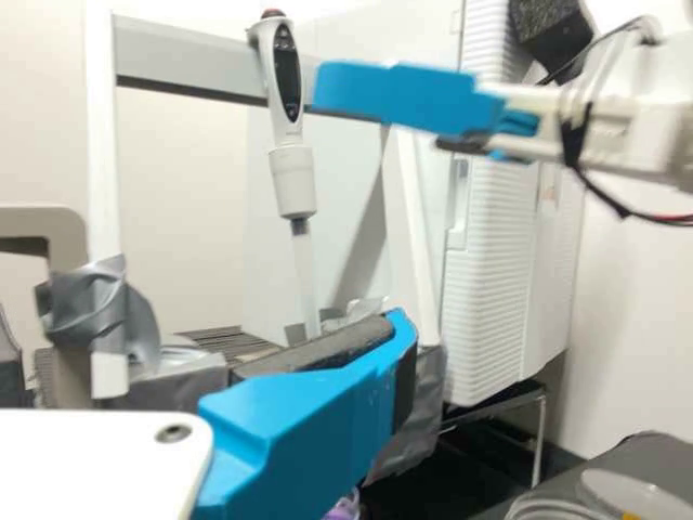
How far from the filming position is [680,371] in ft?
2.021

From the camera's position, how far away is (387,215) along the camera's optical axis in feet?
1.591

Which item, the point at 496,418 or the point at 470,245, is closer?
the point at 470,245

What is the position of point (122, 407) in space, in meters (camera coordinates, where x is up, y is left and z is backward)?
(-0.103, 0.156, -0.334)

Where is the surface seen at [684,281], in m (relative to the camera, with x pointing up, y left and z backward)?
(-0.026, -0.433, -0.612)

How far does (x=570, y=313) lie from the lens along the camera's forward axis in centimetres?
70.1

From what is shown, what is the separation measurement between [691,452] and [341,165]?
48.8 cm

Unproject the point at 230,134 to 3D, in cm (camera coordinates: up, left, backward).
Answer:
(25.4, 23.5, -95.6)

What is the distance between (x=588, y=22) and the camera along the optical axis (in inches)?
15.83

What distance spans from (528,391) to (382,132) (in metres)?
0.397

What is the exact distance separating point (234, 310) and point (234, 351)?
0.749 feet

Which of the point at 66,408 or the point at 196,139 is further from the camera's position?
the point at 196,139

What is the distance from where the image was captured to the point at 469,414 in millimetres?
567

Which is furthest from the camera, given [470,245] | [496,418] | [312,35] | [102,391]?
[496,418]

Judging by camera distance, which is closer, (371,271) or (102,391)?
(102,391)

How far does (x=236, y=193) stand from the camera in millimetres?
973

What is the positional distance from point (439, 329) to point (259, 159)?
0.374 metres

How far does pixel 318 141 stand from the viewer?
1.980 feet

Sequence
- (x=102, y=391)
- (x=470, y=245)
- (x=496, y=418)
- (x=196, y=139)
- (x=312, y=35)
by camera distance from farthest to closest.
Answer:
(x=196, y=139), (x=496, y=418), (x=312, y=35), (x=470, y=245), (x=102, y=391)

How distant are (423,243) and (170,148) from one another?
0.628 metres

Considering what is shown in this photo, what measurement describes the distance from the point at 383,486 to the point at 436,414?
270 mm

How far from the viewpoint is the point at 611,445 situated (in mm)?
677

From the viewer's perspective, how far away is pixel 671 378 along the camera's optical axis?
623 millimetres
